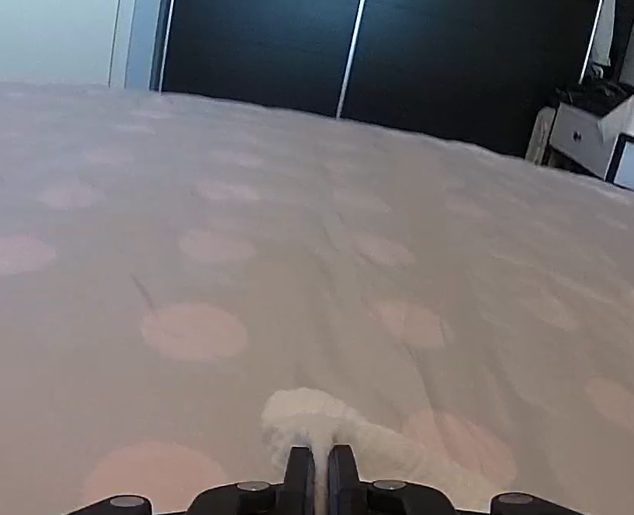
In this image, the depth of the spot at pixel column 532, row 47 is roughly 2.04 m.
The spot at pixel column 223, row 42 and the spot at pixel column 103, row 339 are 1.92 m apart.
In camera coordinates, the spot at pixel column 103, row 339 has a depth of 0.36 m.
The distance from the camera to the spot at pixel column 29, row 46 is 1.99 m.
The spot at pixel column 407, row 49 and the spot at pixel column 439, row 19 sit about 0.17 m from each other.
